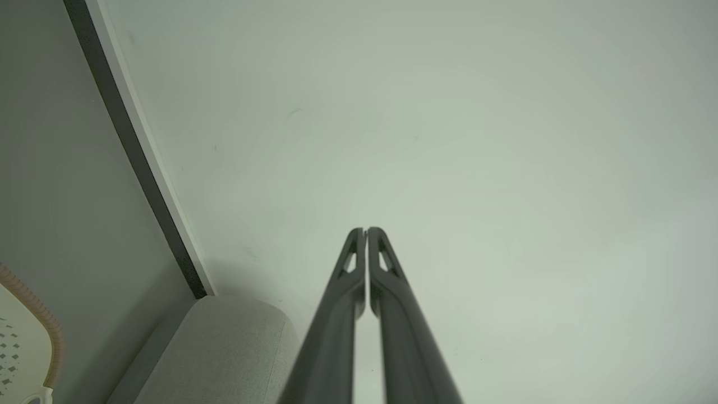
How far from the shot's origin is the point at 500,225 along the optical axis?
0.671m

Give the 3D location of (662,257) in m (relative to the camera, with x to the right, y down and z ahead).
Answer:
(0.841, 0.121, 0.711)

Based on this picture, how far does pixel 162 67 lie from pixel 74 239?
34.8 cm

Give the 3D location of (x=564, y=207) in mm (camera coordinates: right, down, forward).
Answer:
(488, -15, 638)

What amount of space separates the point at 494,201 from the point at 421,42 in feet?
1.242

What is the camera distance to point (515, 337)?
92.7cm

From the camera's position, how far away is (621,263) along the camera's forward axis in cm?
72.7

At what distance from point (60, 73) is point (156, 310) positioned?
0.530m

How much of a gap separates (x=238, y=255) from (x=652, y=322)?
4.510 ft

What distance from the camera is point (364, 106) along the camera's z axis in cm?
52.1

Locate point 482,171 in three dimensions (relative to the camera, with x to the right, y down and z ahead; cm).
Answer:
(27.0, -9.3, 59.3)

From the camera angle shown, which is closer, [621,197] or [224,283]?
[621,197]

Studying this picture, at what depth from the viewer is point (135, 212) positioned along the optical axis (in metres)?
0.601

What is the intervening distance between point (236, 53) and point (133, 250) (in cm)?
48.1

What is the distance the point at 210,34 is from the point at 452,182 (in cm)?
54.4

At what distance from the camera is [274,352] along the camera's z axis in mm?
587

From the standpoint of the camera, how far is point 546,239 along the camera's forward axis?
691 millimetres

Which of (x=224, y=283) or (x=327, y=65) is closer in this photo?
(x=327, y=65)

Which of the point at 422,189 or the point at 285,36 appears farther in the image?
the point at 422,189

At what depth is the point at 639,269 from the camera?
0.740 m

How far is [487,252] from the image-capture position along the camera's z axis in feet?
2.359

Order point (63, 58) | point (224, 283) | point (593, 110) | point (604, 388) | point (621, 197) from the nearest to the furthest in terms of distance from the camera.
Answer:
1. point (63, 58)
2. point (593, 110)
3. point (621, 197)
4. point (224, 283)
5. point (604, 388)

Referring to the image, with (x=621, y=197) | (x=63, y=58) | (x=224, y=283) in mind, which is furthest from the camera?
(x=224, y=283)
